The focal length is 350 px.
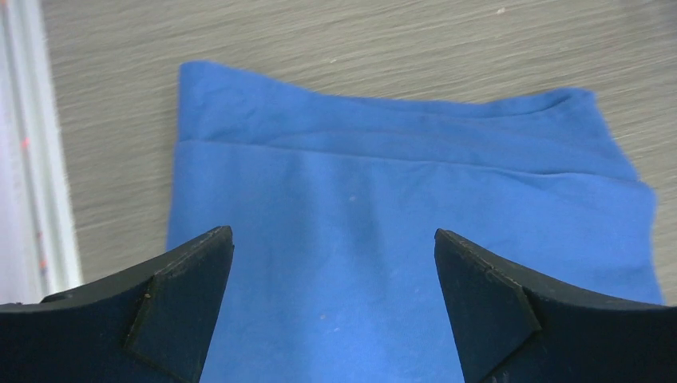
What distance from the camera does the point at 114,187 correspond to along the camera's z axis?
0.333 meters

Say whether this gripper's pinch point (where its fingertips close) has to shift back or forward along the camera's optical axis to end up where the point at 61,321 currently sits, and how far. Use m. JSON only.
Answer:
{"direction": "back", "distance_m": 0.092}

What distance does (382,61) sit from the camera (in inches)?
13.68

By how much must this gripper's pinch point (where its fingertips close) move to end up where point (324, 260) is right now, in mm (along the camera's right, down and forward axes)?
(-8, 31, 103)

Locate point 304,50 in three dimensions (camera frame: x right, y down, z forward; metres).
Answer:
(-0.034, -0.145, 0.348)

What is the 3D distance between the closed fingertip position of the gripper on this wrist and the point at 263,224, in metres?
0.109

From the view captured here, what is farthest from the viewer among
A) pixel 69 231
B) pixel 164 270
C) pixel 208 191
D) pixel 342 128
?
pixel 69 231

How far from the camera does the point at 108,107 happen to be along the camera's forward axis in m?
0.341

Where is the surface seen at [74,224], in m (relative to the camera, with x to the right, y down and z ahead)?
(-0.254, 0.030, 0.328)

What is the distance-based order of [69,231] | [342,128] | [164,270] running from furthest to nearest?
[69,231]
[342,128]
[164,270]

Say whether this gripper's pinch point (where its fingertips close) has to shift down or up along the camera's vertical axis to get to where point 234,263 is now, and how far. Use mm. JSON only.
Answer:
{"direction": "down", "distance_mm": 32}

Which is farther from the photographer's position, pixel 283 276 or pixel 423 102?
pixel 423 102

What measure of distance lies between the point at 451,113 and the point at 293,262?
20.7cm

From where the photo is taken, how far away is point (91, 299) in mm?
71

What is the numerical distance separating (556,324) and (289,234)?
197 mm

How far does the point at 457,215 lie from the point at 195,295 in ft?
0.646

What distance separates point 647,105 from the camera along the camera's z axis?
0.348 metres

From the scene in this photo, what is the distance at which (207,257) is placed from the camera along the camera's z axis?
12.2 centimetres

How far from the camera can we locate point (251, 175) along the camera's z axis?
0.800ft

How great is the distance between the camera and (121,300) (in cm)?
7.4

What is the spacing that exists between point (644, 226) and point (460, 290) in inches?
8.55

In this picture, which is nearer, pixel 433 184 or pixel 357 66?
pixel 433 184

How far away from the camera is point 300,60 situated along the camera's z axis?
0.347 meters

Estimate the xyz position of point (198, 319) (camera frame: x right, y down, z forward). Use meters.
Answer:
(-0.046, 0.042, 0.113)

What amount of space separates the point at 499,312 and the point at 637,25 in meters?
0.430

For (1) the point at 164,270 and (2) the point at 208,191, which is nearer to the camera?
(1) the point at 164,270
